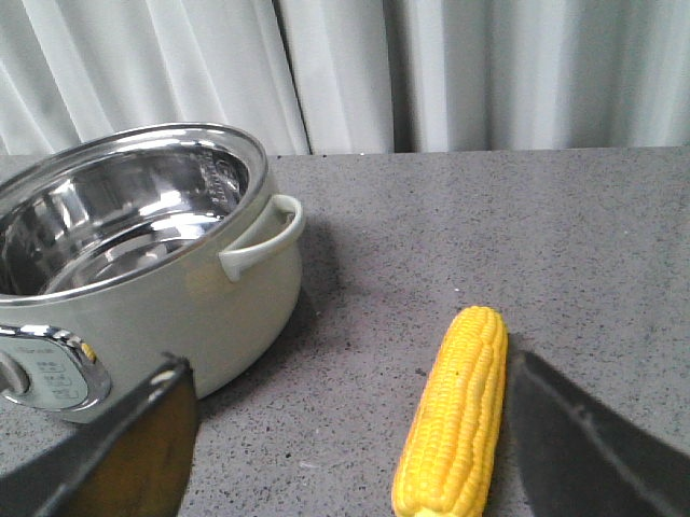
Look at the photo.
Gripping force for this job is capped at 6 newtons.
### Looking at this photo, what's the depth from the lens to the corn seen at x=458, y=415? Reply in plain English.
It's about 297 millimetres away.

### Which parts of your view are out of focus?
The dark gripper fingers near the bottom are blurry, while the objects on the surface look fairly sharp.

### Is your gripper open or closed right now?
Open

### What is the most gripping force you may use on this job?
6 newtons

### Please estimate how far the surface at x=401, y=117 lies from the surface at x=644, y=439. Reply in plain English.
It's about 625 millimetres.

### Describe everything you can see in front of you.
A grey speckled surface holds an open, light-coloured pot with a shiny metal interior on the left and a yellow ear of corn to the right of centre. Pale curtain-like or panelled material stands behind the surface. Blurry dark gripper fingers show at the bottom of the view.

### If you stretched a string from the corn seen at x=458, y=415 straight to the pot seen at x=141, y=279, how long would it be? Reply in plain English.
Best guess: 198 millimetres.

